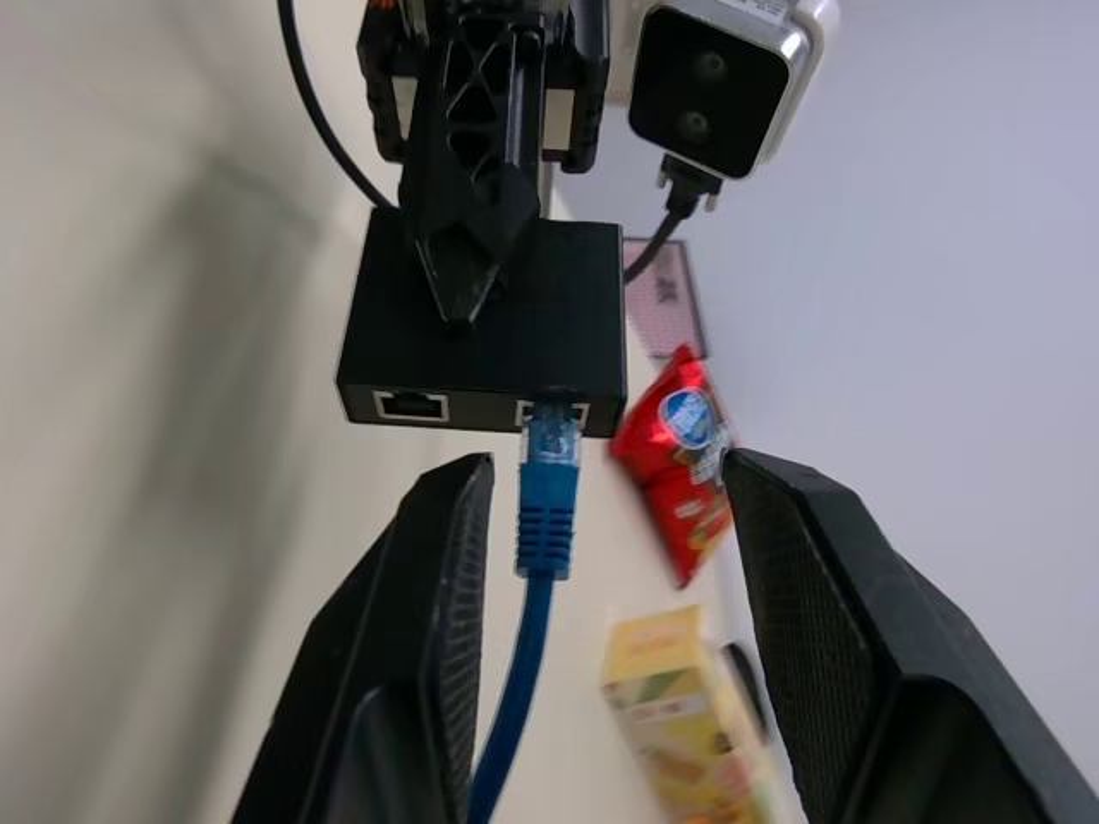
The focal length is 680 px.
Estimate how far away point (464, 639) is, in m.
0.071
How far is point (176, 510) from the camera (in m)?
0.179
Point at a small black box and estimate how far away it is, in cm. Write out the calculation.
Location: (546, 339)
Opposite edges: (351, 314), (623, 330)
Span in pixels = √((623 - 351)² + (330 - 314)²) = 272 px
True span ≈ 5.4 cm
Distance = focal length · true span / span in pixels = 680 · 5.4 / 272 = 13.5 cm
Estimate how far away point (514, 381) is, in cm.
12.9
